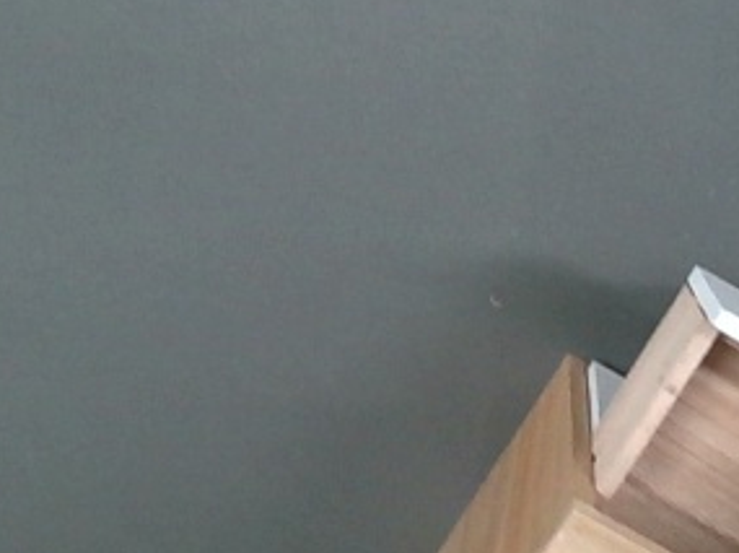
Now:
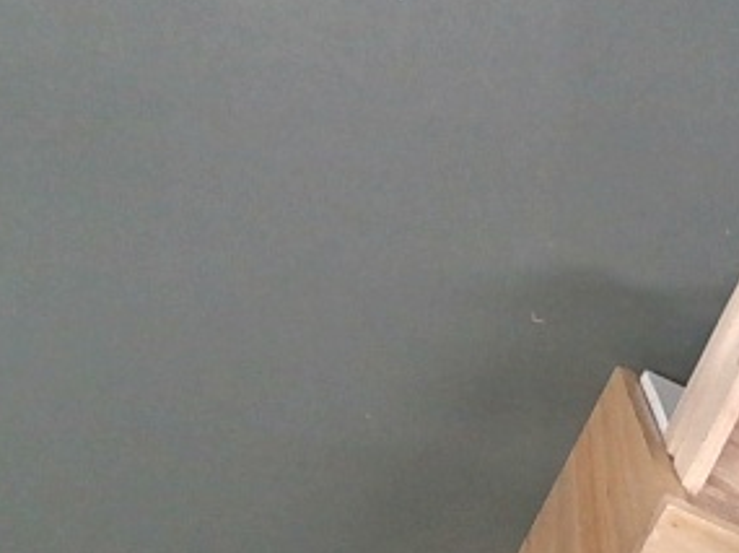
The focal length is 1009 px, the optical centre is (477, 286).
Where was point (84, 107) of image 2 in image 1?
[74, 59]
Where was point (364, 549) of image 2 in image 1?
[315, 500]
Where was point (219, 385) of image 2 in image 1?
[188, 335]
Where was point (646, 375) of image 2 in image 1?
[594, 366]
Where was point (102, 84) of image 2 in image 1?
[93, 38]
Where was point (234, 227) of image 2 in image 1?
[212, 187]
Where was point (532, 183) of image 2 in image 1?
[501, 171]
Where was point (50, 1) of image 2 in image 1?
out of view
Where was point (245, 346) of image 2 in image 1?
[215, 301]
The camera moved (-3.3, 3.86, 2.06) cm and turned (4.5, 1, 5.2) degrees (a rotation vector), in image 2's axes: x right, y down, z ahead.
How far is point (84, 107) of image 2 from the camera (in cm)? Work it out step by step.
Match in image 1: (74, 59)
Lens distortion: small
With the camera's turn undone = (74, 59) rotated by (-4.5, -1, -5.2) degrees = (44, 177)
Disparity in y = 177 − 107 = 70 px
Pixels from centre = 177 − 286 = -109 px
Depth = (focal length × move down − pixels from centre × move ahead) ÷ disparity = (1009 × 3.86 − (-109) × 2.06) ÷ 70 = (3894.74 − (-224.54)) ÷ 70 = 4119.28 ÷ 70 = 58.8 cm
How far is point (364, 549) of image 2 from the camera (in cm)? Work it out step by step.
Match in image 1: (315, 500)
Lens distortion: small
With the camera's turn undone = (315, 500) rotated by (-4.5, -1, -5.2) degrees = (318, 600)
Disparity in y = 600 − 549 = 51 px
Pixels from centre = 600 − 286 = 314 px
Depth = (focal length × move down − pixels from centre × move ahead) ÷ disparity = (1009 × 3.86 − 314 × 2.06) ÷ 51 = (3894.74 − 646.84) ÷ 51 = 3247.9 ÷ 51 = 63.7 cm
